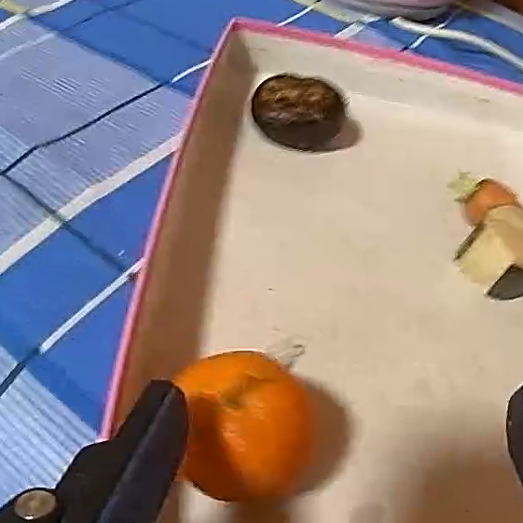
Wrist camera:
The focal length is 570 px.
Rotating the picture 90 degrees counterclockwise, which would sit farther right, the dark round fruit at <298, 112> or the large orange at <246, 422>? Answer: The large orange
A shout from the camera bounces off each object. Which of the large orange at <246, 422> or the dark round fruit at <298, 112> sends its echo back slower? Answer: The dark round fruit
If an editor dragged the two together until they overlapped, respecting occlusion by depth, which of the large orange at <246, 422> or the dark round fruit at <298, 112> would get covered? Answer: The dark round fruit
